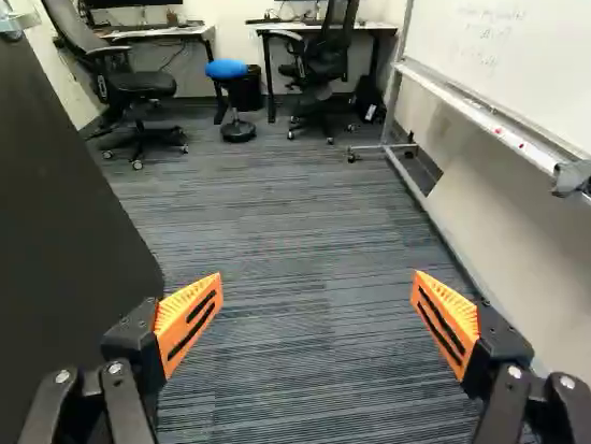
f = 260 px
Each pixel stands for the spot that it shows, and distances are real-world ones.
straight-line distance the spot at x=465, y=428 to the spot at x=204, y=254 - 1.281 m
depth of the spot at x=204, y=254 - 1.368 m
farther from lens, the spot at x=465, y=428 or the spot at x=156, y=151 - the spot at x=156, y=151
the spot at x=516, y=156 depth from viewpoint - 0.959 m
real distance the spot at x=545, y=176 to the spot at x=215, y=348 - 1.363 m
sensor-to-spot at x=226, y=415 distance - 0.847 m
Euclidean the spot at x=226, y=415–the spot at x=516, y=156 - 1.429 m
